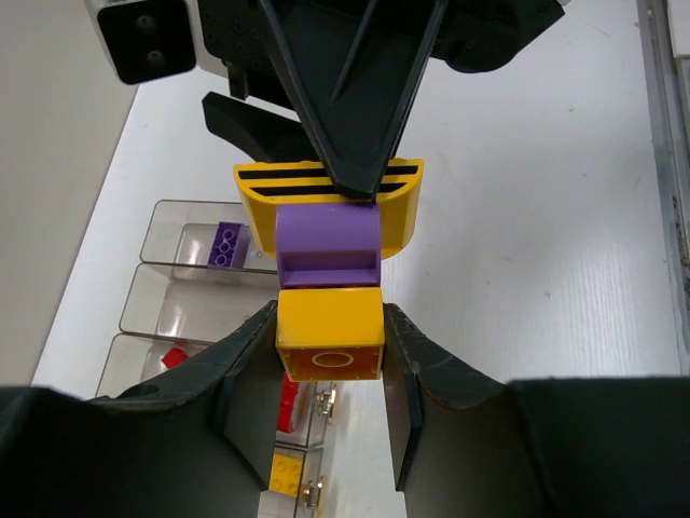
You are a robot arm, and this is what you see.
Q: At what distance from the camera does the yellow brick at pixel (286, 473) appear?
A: 15.7 in.
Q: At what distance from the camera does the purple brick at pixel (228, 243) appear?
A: 19.5 in.
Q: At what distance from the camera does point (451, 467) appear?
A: 2.2 in.
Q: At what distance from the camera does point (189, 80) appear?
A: 24.9 in.
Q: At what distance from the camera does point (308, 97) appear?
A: 5.2 in.
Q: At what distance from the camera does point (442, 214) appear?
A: 19.1 in.
